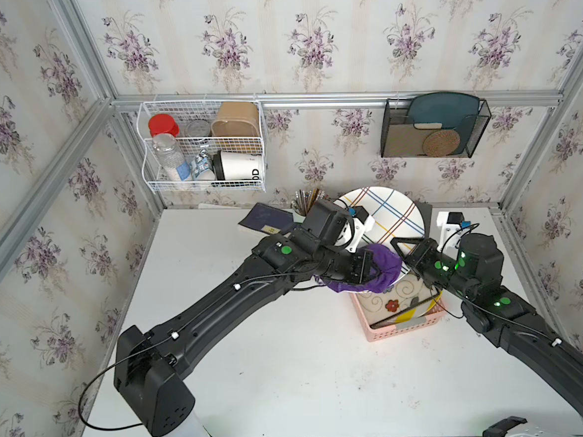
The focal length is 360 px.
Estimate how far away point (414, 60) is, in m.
0.92
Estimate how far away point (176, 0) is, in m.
0.81
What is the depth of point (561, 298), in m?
1.02
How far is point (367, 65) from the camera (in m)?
0.93
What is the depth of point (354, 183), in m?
1.21
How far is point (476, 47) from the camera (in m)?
0.90
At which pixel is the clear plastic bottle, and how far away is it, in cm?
(164, 144), 86.8 cm
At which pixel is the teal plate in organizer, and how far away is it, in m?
(458, 113), 0.964 m
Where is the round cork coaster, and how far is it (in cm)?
(439, 142), 98.7 cm
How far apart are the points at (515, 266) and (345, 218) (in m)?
0.73
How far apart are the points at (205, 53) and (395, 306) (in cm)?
79.5
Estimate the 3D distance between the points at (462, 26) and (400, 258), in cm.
58.8
